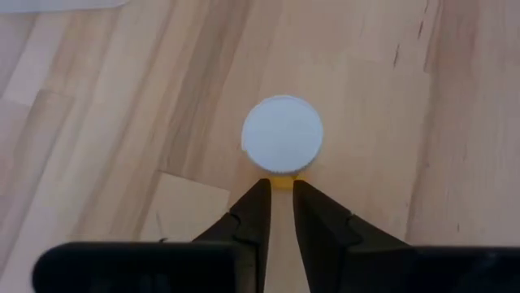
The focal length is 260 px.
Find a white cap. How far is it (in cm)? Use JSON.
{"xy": [282, 130], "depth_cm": 8.5}
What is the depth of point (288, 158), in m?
0.084
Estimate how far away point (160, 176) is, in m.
0.158
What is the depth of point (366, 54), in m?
0.162
